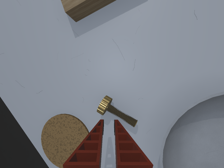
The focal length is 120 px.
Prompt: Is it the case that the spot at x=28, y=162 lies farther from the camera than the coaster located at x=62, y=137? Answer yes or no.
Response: Yes.

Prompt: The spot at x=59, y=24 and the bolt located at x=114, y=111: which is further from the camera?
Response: The spot at x=59, y=24.

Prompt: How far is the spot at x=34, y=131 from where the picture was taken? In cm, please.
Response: 23.1 cm.

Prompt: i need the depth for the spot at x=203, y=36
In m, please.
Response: 0.163 m.

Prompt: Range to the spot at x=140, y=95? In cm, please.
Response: 18.4 cm.

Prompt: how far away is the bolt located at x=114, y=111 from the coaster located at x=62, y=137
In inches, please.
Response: 4.5 in.

